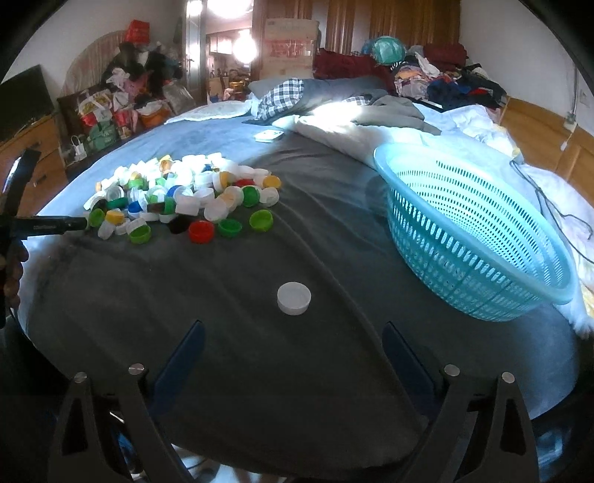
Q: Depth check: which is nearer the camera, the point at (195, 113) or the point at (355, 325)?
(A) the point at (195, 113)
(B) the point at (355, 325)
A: B
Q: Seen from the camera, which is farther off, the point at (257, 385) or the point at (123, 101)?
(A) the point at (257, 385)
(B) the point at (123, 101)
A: B
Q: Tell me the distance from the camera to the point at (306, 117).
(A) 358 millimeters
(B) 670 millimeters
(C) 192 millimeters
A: B
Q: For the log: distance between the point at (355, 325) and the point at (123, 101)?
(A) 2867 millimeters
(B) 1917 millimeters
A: B
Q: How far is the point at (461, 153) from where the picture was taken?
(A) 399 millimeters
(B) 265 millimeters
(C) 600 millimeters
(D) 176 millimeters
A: A
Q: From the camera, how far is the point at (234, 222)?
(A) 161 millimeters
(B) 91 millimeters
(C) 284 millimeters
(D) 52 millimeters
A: C
